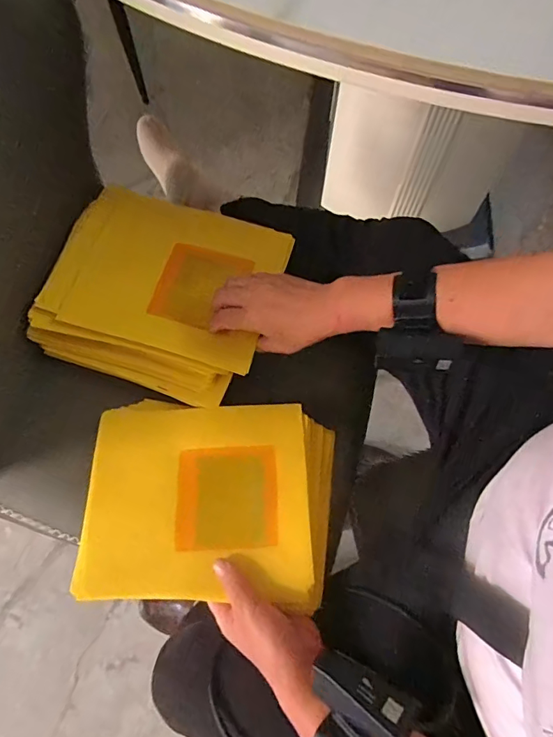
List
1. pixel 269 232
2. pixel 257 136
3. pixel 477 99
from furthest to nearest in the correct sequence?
pixel 257 136
pixel 269 232
pixel 477 99

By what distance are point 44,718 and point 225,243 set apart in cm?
89.8

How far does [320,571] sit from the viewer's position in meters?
0.431

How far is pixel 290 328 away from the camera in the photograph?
444 millimetres

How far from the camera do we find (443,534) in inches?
15.94

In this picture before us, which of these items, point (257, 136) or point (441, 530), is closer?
point (441, 530)

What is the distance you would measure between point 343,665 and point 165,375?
1.091 ft

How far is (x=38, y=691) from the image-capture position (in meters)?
0.835

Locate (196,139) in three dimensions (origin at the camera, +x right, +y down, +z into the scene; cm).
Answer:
(-23.7, -67.8, 135.4)

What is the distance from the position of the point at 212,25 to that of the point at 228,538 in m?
0.467

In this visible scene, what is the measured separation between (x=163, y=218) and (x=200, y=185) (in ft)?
0.669

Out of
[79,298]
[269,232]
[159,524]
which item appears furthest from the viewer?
[269,232]

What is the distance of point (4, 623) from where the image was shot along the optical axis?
2.784ft

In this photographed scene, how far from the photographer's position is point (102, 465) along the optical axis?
474 mm

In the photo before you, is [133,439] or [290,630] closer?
[290,630]

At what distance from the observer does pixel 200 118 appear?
128.8 centimetres

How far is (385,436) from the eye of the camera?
1.002 meters

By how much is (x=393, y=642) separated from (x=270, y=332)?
11.42 inches

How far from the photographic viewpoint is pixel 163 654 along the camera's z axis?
461 mm

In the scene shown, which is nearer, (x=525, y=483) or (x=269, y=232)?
(x=525, y=483)

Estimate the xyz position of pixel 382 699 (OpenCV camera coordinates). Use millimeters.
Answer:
(70, 218, 301)

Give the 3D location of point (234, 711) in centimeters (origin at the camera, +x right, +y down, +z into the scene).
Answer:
(-3.6, 29.9, 39.8)

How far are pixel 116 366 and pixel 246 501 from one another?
8.51 inches
